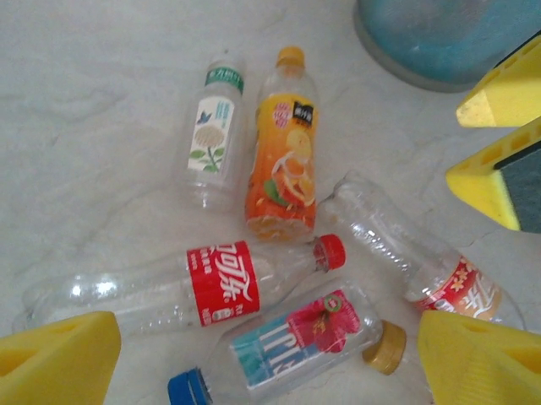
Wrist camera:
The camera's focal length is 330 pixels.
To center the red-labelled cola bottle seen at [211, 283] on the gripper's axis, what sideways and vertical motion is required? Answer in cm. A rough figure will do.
4 centimetres left, 8 centimetres down
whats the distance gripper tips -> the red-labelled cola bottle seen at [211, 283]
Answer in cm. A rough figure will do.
approx. 15 centimetres
